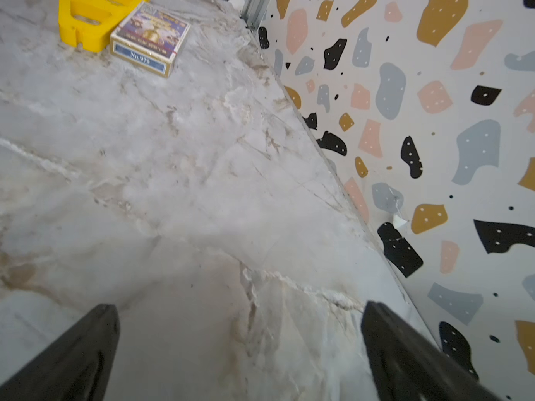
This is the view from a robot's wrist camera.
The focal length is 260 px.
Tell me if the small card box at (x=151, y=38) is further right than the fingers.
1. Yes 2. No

2

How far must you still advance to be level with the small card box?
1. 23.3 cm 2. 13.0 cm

1

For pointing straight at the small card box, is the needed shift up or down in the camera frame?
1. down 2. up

2

